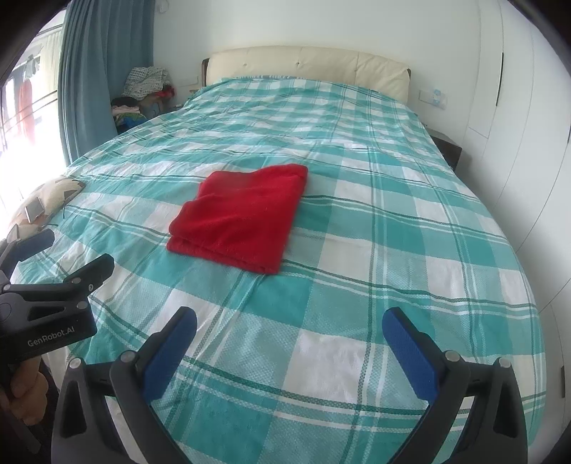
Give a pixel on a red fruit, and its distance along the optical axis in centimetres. This image doesn't seem to have a red fruit in it.
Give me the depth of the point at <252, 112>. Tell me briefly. The depth of the point at <252, 112> is 103.2 cm.
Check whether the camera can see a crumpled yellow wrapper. no
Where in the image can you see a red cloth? <242, 217>
